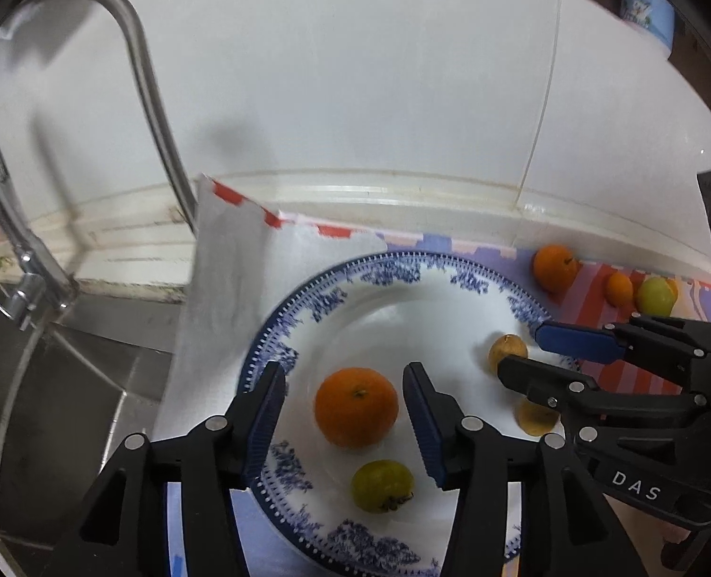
Point (254, 467) is it farther from camera than point (385, 165)? Return a boolean.
=> False
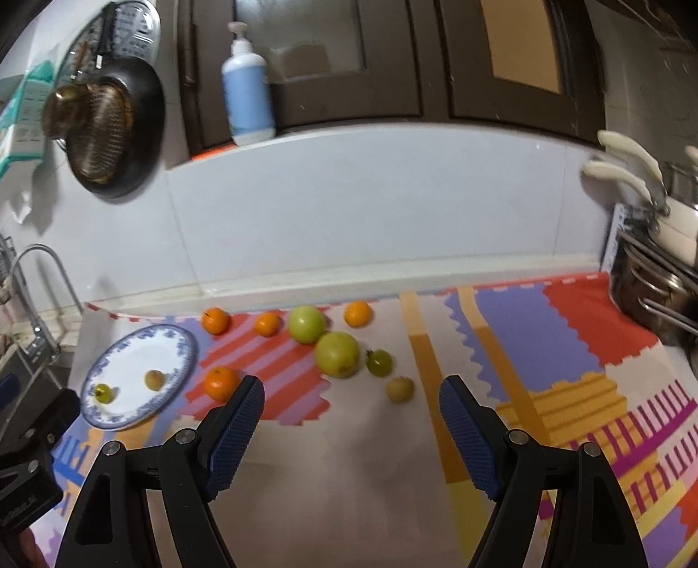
Point (161, 285) is it farther from camera than point (396, 146)? Return a boolean.
=> True
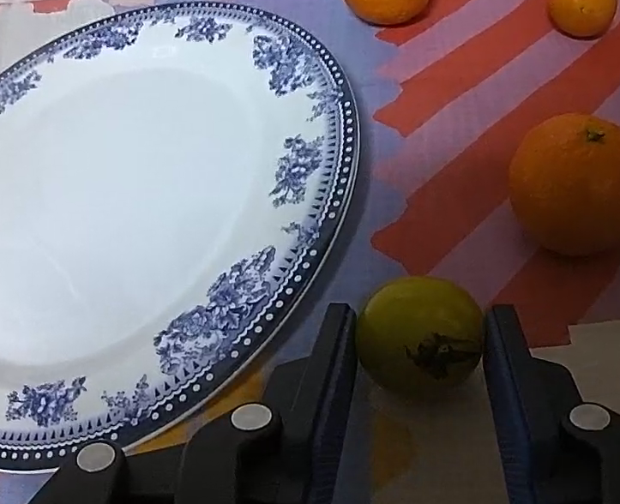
Point (192, 345) is it farther from camera than point (237, 473)? Return a boolean.
=> True
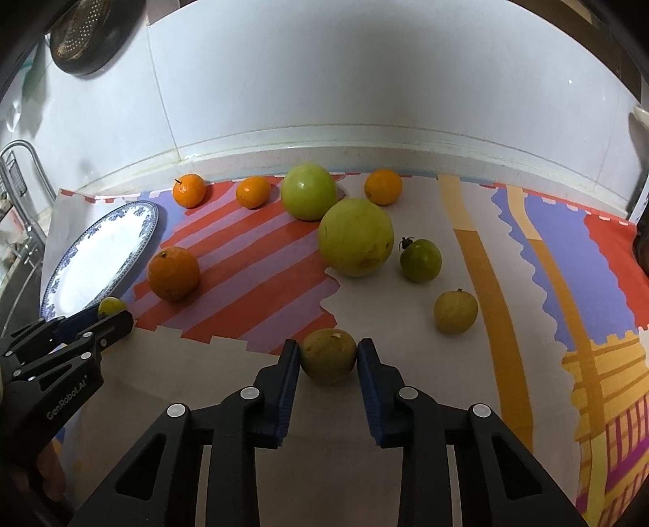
Point (327, 385) is it farther from camera than point (291, 134)? Return a boolean.
=> False
